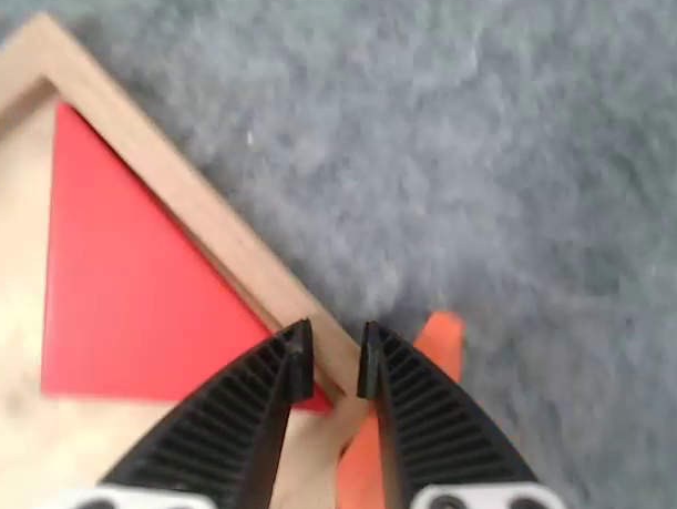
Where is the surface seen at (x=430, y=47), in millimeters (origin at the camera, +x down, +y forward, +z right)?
(-54, 130, 24)

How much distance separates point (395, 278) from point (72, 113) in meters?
0.09

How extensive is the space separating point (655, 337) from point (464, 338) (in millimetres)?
56

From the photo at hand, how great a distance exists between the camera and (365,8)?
0.13 metres

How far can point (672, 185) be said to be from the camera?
5.54 inches

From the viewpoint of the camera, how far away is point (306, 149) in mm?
131

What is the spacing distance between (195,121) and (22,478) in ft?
0.34

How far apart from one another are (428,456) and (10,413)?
0.11m

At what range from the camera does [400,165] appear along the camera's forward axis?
13.4 centimetres

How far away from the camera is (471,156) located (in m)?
0.14

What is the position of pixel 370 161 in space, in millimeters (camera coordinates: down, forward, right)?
(-25, 133, 9)

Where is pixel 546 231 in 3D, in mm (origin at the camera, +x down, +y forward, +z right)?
(-6, 140, 57)

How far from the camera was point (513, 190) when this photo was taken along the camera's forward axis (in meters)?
0.14

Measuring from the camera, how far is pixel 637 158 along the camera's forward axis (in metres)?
0.14

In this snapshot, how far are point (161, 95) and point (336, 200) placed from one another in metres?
0.05

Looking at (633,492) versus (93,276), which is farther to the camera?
(633,492)

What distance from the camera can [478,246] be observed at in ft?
0.46

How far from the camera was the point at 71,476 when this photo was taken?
0.13 metres

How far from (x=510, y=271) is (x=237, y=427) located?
0.09 meters
